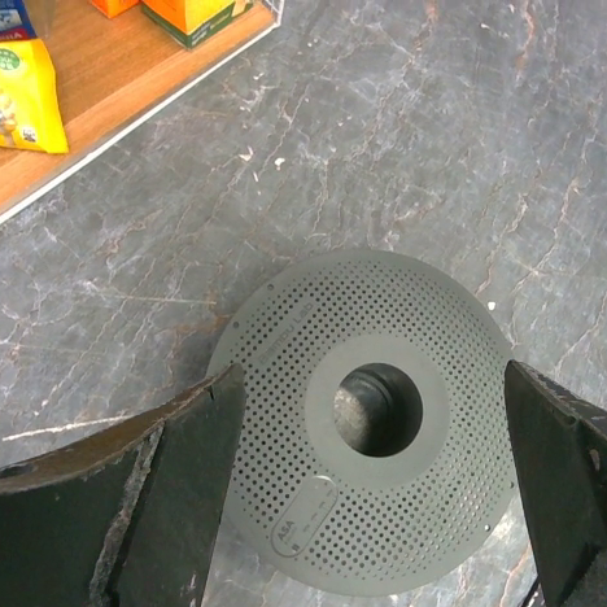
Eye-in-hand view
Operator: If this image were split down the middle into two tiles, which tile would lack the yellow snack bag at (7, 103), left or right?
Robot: right
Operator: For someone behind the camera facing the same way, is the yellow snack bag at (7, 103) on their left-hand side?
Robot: yes
